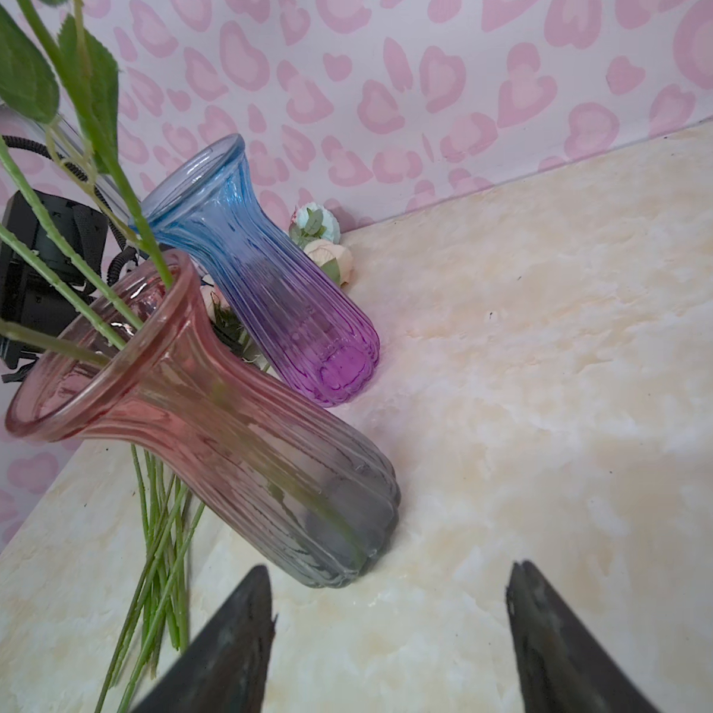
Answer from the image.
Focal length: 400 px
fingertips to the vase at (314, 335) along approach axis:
10.7 in
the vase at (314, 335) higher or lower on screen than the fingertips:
Higher
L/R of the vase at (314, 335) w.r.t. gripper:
Left
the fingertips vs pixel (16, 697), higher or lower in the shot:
Higher
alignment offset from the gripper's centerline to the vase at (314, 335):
2.7 in left, 2.2 in down
